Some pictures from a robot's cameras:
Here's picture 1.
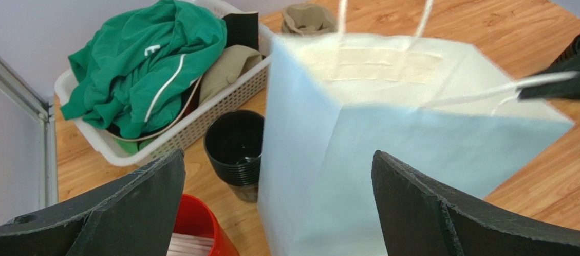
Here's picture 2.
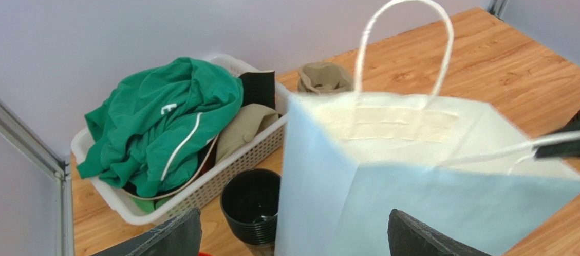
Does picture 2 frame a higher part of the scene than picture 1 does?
Yes
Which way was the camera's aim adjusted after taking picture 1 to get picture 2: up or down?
Up
